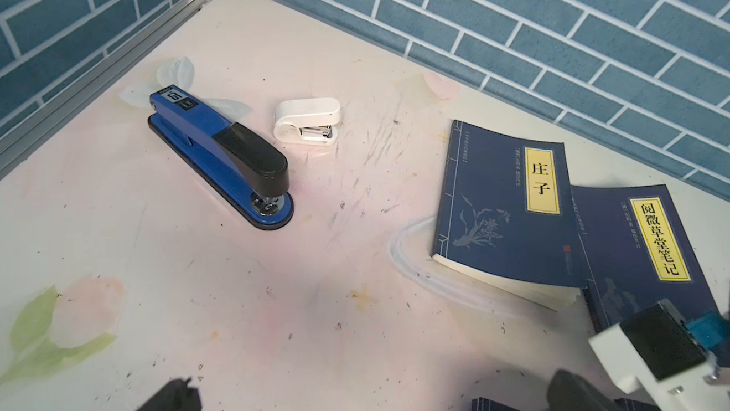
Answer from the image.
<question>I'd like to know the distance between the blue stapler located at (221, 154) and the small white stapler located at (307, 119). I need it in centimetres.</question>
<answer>Roughly 8.9 centimetres.</answer>
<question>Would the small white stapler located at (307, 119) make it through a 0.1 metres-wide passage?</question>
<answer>yes</answer>
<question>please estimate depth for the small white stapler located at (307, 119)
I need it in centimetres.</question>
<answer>That's 35.5 centimetres.</answer>
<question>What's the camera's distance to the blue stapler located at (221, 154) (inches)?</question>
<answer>Its depth is about 11.7 inches.</answer>
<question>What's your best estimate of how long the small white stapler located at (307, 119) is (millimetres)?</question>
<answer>It's about 62 millimetres long.</answer>
